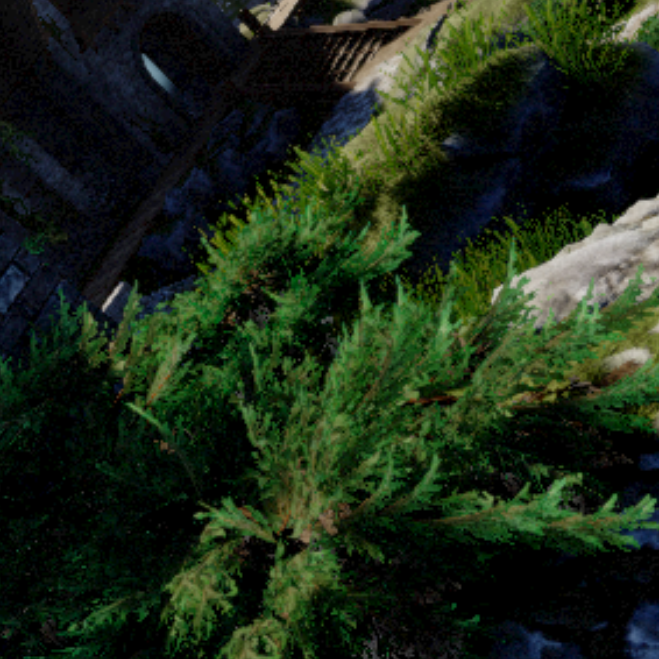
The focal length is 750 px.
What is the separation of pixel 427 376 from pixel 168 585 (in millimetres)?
1298

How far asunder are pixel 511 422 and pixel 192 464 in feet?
3.72

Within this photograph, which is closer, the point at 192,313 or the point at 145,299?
the point at 192,313

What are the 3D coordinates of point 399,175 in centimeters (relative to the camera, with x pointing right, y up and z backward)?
(56, 138, -744)

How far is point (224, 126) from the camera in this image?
991 inches

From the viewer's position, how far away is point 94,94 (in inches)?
1060

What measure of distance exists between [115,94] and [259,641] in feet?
89.5

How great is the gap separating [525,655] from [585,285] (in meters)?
1.92

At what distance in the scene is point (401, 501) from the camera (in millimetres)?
2078

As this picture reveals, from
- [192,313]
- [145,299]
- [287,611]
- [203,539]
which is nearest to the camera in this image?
[287,611]

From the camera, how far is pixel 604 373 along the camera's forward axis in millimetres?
3052

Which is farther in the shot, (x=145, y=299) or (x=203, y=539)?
(x=145, y=299)

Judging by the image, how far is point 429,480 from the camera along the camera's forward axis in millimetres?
1969

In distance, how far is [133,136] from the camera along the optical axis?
2797cm

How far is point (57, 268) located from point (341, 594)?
27.4 meters

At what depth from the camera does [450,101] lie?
25.6 feet

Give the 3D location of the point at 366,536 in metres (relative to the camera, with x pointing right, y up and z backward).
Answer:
(0.10, -0.61, -2.19)

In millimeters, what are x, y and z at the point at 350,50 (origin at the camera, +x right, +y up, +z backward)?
(359, 9459, -27745)

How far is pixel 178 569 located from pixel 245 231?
2554 mm

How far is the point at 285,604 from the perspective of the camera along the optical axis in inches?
84.3

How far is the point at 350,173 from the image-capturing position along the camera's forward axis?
26.8 ft

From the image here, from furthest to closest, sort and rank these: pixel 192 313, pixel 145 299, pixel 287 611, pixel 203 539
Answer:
pixel 145 299
pixel 192 313
pixel 203 539
pixel 287 611
